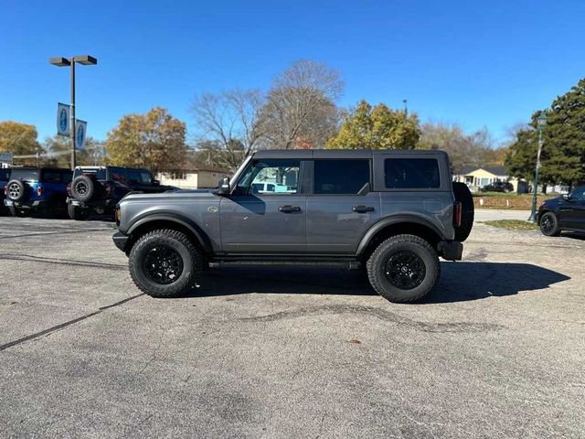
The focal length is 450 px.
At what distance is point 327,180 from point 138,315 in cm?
281

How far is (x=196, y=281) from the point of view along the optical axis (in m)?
5.89

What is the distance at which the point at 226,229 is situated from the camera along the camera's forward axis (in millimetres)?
5742

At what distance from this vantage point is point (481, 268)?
26.9ft

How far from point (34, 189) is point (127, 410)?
15.0m

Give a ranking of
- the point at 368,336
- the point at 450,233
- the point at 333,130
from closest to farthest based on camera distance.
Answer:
the point at 368,336
the point at 450,233
the point at 333,130

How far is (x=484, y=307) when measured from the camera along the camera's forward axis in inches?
221

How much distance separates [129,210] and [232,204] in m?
1.37

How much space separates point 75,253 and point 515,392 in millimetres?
8123

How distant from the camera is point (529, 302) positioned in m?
5.91

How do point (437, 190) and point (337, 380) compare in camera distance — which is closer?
point (337, 380)

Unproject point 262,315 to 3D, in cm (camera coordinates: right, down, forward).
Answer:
(-34, 111, 518)

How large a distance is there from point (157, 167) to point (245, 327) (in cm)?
5450

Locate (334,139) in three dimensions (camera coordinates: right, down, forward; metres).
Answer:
(3.13, -6.02, 33.62)

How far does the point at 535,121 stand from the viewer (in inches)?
1609

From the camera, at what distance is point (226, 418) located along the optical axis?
9.77 ft

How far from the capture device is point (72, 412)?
301 cm

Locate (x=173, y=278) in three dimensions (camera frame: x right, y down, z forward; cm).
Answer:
(-156, 77, 584)

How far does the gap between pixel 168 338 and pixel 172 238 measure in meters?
1.67

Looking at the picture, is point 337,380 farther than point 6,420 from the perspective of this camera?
Yes

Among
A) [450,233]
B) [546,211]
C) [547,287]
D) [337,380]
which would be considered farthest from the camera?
[546,211]

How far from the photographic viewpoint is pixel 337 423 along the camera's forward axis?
2.93m

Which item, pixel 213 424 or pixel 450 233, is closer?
pixel 213 424
